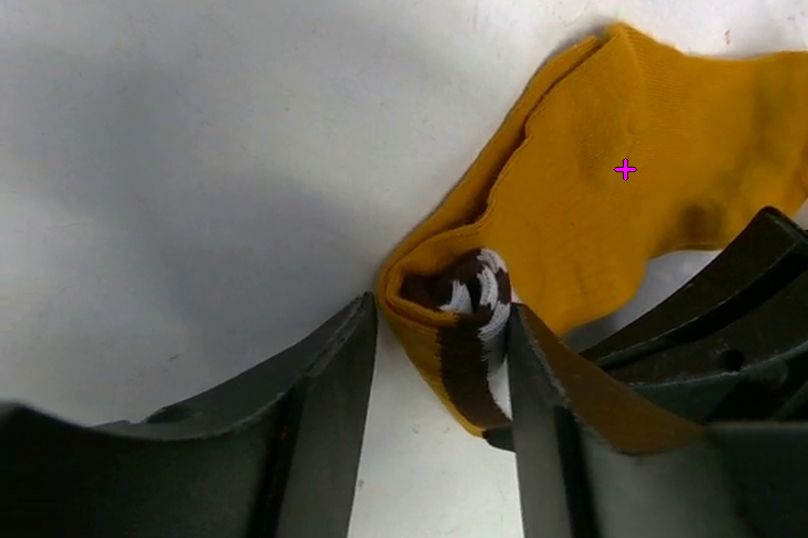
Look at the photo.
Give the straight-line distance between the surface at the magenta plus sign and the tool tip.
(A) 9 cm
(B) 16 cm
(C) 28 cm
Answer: (A) 9 cm
